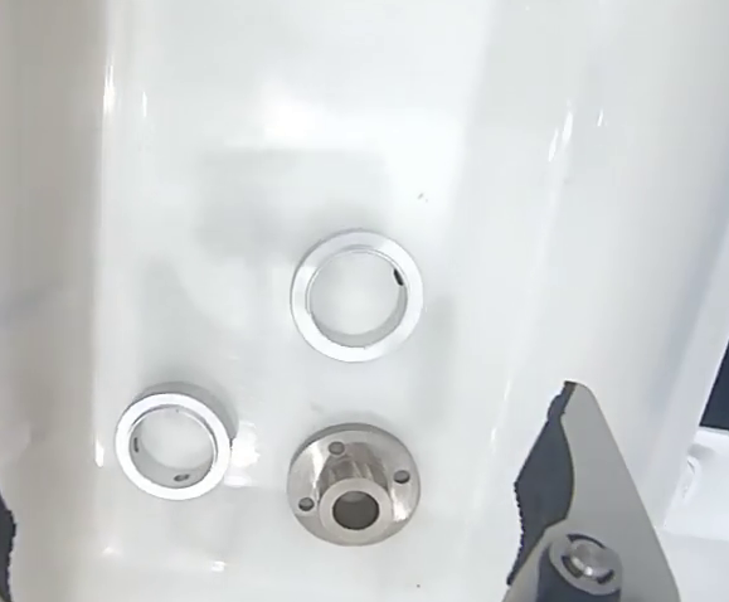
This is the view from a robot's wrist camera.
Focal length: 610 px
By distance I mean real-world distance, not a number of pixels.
Question: Please determine how far apart the point at (243, 348) and the point at (257, 319) are.
Answer: Roughly 14 millimeters in a straight line.

Question: Is the camera closer to the point at (671, 286) than to the flanged hub seen at (353, 484)? (Y/N)
Answer: Y.

Question: What's the depth of the point at (506, 450) in this frame?
Answer: Roughly 263 millimeters.

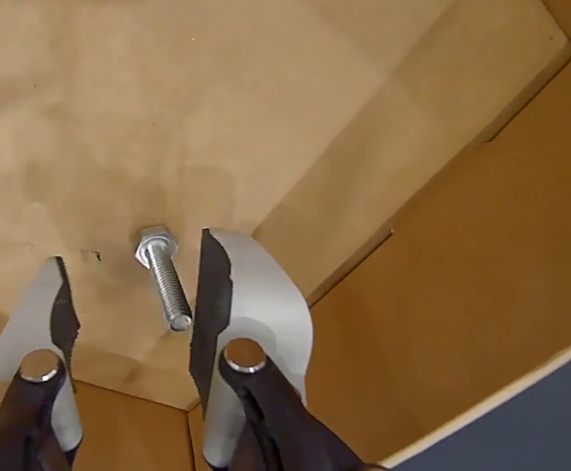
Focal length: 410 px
Question: Please determine how far apart the point at (303, 139) and the point at (457, 419) are.
Answer: Roughly 88 millimeters in a straight line.

Question: Is the camera closer to the point at (303, 139) than to the point at (265, 470)? (Y/N)
Answer: N.

Question: What's the depth of the point at (164, 452) in this frame?
Answer: Roughly 170 millimeters.

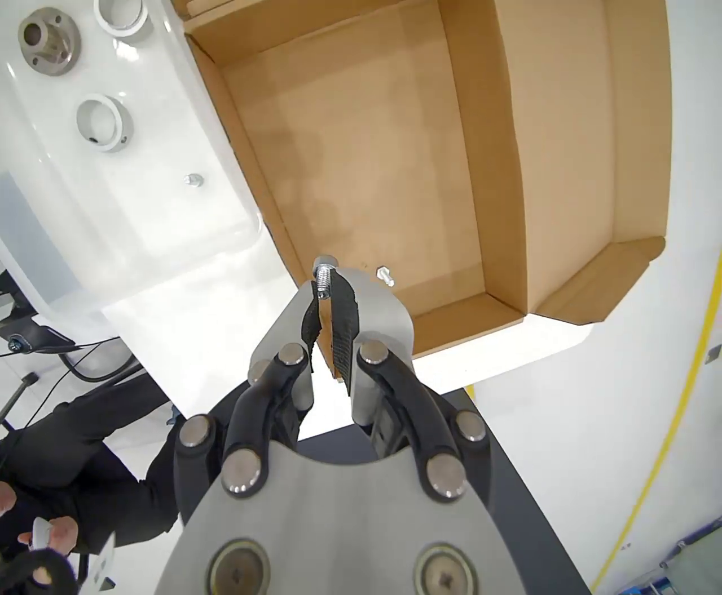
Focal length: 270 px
Question: Please determine how far apart the point at (429, 160) and the point at (618, 101) are.
Answer: Roughly 242 millimeters in a straight line.

Question: Is the camera closer to the small silver bolt seen at (322, 275) than to the point at (419, 109)? (Y/N)
Answer: Y.

Question: What's the depth of the point at (618, 101) in this frame?
Answer: Roughly 274 millimeters.

